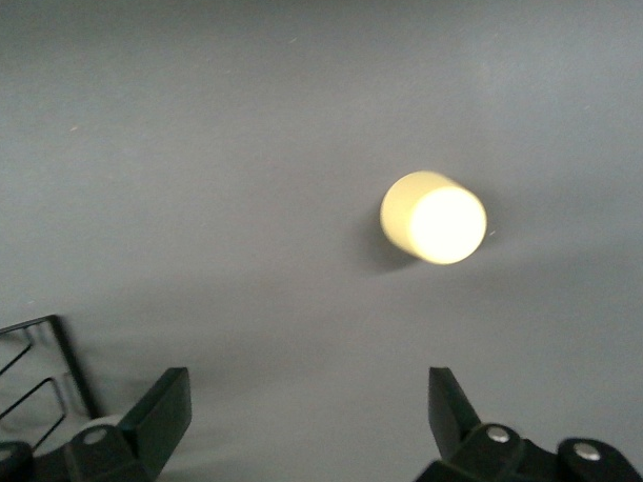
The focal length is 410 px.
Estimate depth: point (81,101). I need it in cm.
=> 34.5
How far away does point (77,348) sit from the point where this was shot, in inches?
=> 15.3
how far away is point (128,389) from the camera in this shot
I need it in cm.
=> 39.7
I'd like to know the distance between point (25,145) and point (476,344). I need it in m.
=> 0.450
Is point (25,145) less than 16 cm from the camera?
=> No.
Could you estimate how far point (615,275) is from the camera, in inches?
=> 15.3
